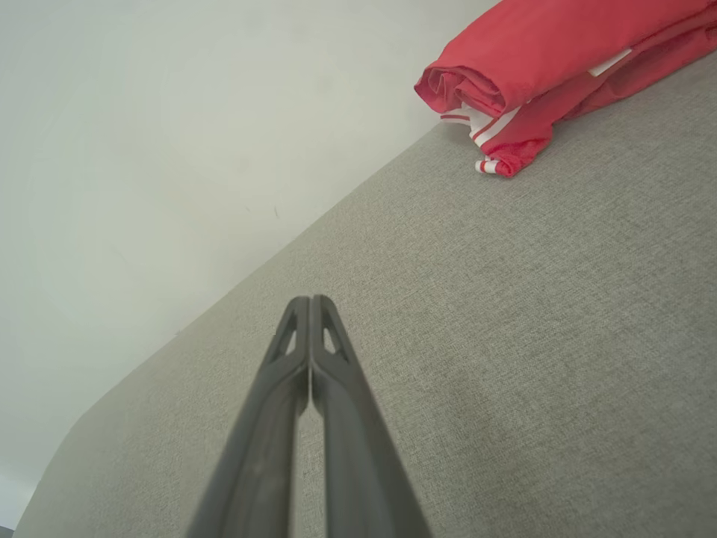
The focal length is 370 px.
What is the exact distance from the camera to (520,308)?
0.203 m

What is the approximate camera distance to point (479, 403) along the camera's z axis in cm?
18.1

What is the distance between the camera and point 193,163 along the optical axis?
570 mm

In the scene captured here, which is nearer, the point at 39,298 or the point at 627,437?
the point at 627,437

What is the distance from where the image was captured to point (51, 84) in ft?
1.621

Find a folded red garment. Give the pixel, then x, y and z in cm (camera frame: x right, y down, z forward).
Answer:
[540, 51], at (12.0, -14.4, 26.3)

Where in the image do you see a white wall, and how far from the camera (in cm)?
[69, 150], 53.3 cm

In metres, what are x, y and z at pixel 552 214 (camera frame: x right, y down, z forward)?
(0.118, -0.033, 0.238)

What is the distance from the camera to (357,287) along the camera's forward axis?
1.015 feet

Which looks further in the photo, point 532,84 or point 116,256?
point 116,256

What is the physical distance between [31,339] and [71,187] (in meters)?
0.350

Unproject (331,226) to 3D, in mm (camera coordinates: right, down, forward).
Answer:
(-34, -52, 457)

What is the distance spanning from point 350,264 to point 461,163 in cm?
13.7

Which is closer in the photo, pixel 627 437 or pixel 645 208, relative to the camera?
pixel 627 437

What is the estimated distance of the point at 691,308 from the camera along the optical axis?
0.159m

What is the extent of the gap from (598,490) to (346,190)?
1.797ft

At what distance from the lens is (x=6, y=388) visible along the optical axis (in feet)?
2.294

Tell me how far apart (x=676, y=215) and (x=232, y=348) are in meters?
0.360

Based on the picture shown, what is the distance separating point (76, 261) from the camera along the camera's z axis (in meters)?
0.607
